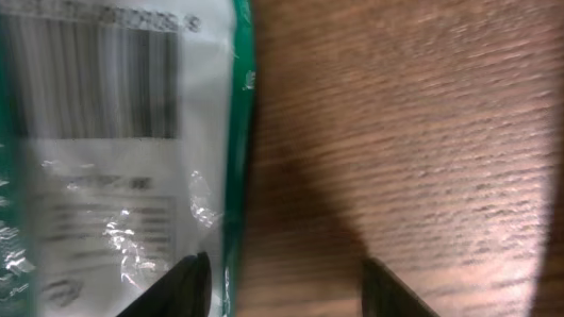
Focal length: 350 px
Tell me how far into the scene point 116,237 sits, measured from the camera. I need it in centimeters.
9.8

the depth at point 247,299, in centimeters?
10.8

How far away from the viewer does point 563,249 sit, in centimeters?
9.0

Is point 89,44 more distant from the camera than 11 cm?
No.

